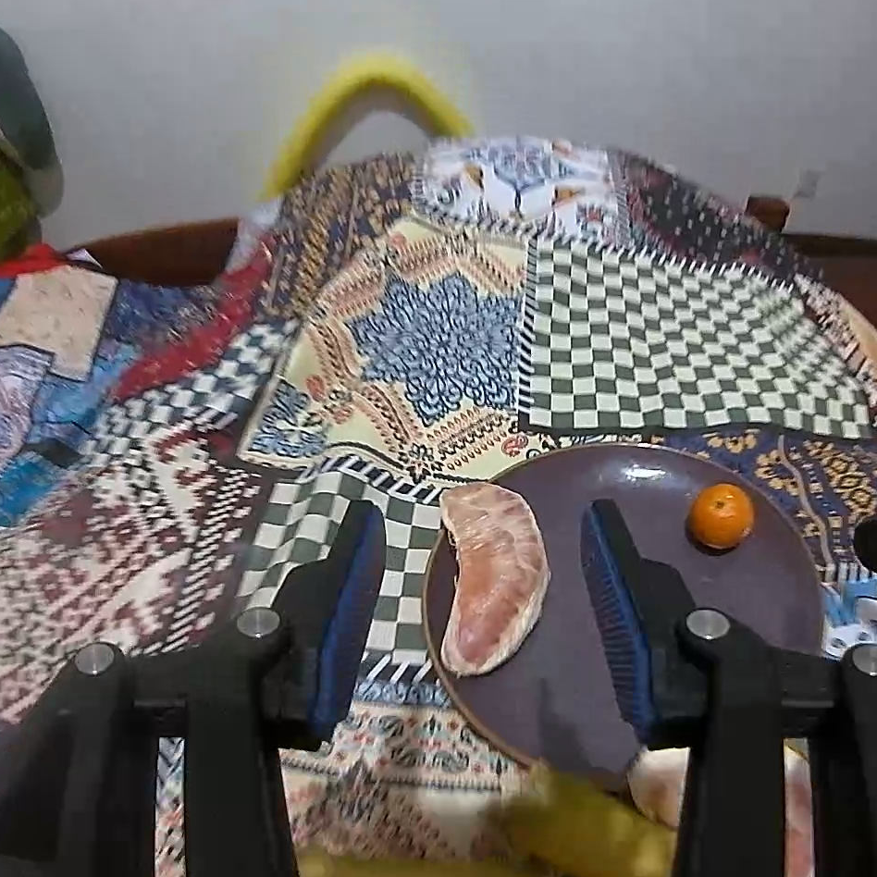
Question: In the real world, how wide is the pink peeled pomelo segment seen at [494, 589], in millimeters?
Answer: 43 millimeters

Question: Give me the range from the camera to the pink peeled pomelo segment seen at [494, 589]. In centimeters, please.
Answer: 23.8 centimeters

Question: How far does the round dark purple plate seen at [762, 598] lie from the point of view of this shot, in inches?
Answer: 9.6 inches

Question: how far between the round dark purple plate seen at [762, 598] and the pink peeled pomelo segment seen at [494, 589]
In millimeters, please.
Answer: 136 millimeters

